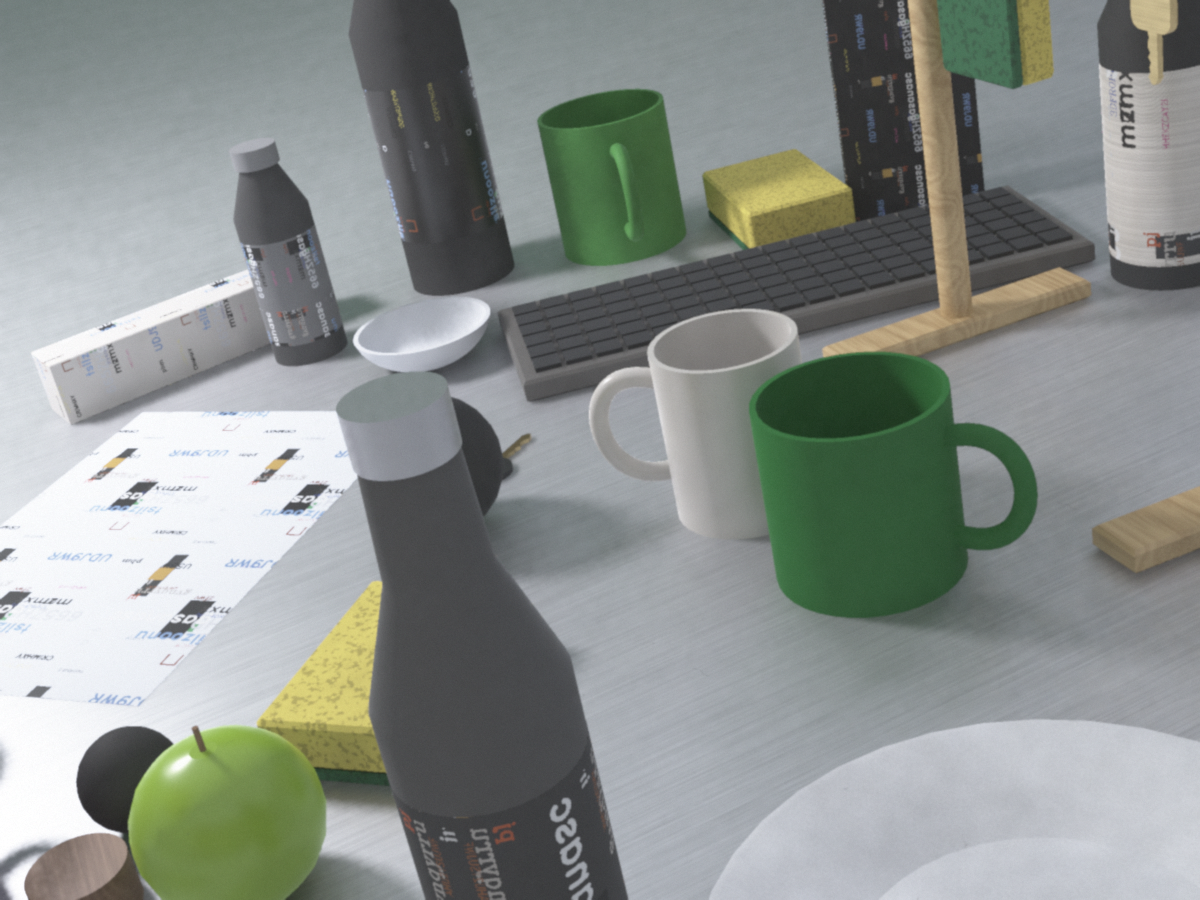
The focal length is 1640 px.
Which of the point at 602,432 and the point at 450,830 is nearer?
the point at 450,830

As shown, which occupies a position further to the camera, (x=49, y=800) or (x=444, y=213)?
(x=444, y=213)

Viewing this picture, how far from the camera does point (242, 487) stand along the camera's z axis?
94.9cm

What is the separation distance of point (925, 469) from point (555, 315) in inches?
16.13

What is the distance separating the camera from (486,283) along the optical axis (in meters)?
1.171

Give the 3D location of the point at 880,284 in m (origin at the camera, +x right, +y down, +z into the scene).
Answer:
(0.170, -0.100, 0.997)

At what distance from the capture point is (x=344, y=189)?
146.6 centimetres

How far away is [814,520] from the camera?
0.697 metres

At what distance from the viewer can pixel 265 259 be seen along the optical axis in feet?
3.509

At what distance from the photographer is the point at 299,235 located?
1.070 metres

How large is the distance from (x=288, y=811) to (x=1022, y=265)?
60.0cm

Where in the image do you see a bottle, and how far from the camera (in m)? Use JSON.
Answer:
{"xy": [284, 258], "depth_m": 1.069}

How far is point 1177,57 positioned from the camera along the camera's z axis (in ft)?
2.910

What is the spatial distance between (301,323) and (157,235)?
420mm

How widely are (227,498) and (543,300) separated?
0.256m

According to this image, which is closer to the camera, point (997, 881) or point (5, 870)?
point (997, 881)

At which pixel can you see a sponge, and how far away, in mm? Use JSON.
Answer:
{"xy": [776, 199], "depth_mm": 1114}

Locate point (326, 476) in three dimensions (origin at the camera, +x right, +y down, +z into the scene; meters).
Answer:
(-0.156, 0.015, 0.941)

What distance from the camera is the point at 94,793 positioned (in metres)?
0.650
